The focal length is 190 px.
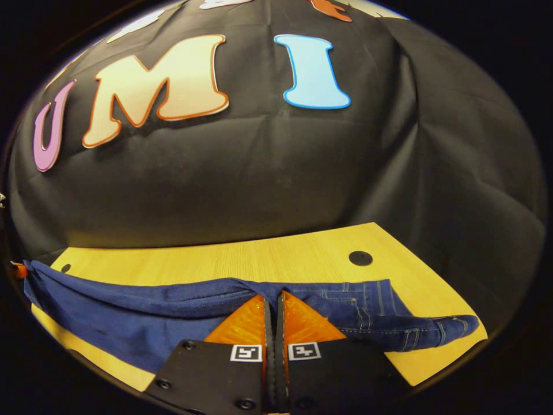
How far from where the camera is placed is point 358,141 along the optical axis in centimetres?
40.0

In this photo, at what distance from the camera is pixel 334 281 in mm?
290

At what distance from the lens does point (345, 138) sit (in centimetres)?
38.8

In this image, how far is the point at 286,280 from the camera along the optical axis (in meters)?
0.301

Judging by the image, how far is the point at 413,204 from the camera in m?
0.546

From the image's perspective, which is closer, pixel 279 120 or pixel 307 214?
pixel 279 120

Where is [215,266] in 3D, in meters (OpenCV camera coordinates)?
(-0.122, 0.132, 0.336)

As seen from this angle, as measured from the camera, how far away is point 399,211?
53.5 centimetres

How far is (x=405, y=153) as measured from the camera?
45.7cm

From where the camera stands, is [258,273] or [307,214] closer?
[258,273]

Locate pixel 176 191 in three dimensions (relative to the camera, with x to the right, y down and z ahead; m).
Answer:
(-0.204, -0.038, 0.337)

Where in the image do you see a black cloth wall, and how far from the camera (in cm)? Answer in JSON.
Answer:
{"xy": [261, 173], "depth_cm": 36.6}

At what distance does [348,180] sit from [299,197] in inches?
5.44

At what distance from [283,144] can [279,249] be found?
0.252 m

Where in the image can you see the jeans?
[135,323]

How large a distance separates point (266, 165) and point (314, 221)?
0.672 feet

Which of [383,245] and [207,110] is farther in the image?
[383,245]

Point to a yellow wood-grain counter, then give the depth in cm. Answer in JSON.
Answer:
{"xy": [273, 259], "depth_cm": 35.9}

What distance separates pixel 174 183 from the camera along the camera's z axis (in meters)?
0.329

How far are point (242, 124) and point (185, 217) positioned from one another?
0.819ft
